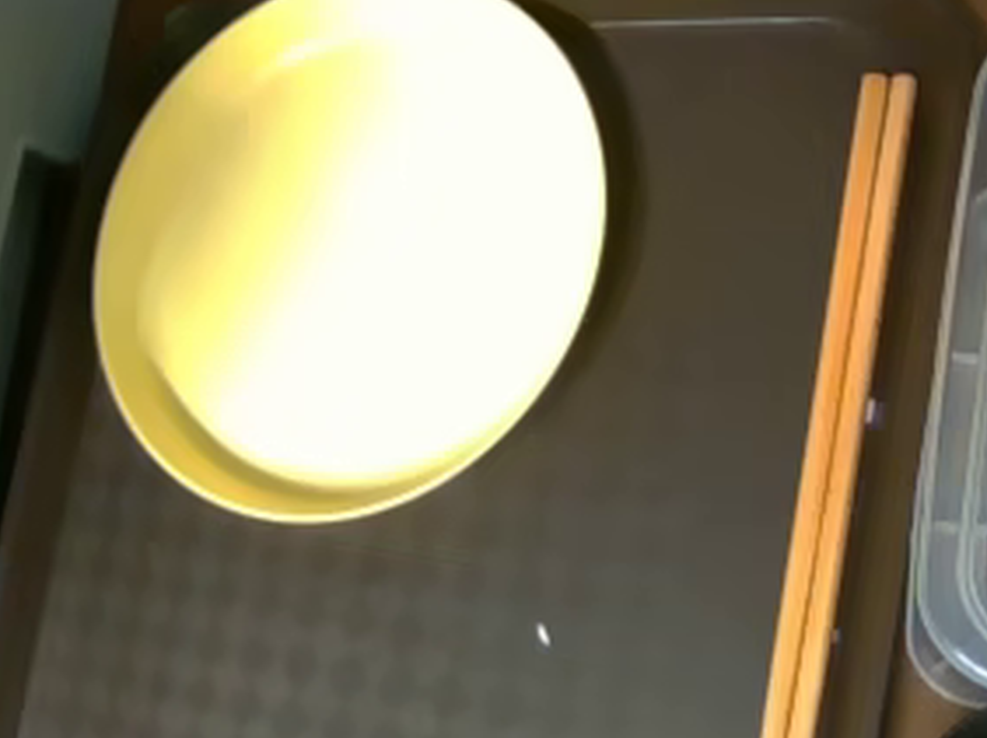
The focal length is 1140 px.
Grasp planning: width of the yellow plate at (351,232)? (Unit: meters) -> 0.185 m.
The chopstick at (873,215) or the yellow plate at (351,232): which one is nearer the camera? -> The chopstick.
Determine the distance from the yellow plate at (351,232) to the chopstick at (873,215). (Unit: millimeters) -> 167 mm.
